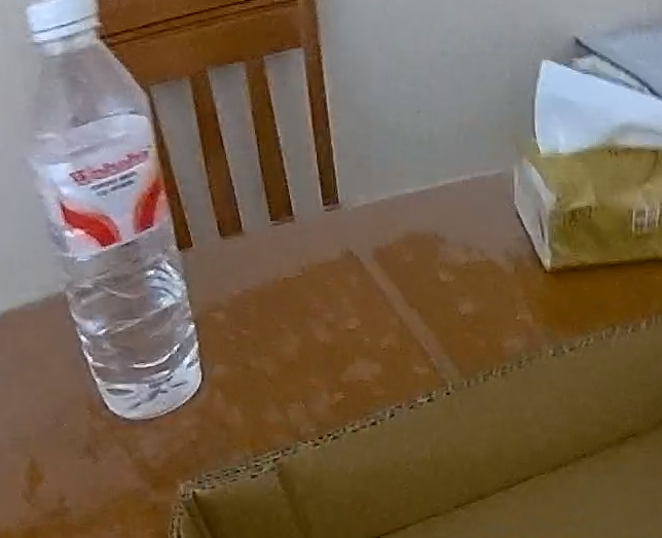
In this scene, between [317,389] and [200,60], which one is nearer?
[317,389]

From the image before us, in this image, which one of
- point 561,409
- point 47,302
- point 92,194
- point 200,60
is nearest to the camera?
point 561,409

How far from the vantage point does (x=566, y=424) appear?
0.987 feet

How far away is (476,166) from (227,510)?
115.1 cm

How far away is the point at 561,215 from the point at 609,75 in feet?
2.574

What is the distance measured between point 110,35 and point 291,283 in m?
0.677

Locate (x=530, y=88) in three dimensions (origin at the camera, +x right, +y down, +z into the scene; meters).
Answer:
(0.343, -0.327, 1.306)

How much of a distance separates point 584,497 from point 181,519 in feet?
0.541

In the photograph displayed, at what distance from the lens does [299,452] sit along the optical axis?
26.4cm

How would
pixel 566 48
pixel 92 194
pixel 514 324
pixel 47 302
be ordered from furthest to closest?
pixel 566 48
pixel 47 302
pixel 514 324
pixel 92 194

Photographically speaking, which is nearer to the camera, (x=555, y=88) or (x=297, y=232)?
(x=555, y=88)

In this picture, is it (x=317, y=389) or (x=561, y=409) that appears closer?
(x=561, y=409)

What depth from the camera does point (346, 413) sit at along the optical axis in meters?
0.385

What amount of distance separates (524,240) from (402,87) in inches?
30.64

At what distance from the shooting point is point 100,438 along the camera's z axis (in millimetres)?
395

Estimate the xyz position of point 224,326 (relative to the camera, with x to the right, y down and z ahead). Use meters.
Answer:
(-0.066, 0.034, 0.468)

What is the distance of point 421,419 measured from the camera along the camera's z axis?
27.4cm

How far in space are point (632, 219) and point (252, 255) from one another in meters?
0.256

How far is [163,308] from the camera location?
384 mm

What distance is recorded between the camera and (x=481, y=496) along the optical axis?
0.990ft

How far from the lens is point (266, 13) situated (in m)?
1.064

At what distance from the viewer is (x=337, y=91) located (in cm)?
120.5

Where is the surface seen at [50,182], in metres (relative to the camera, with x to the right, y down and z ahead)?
(-0.129, -0.042, 0.335)
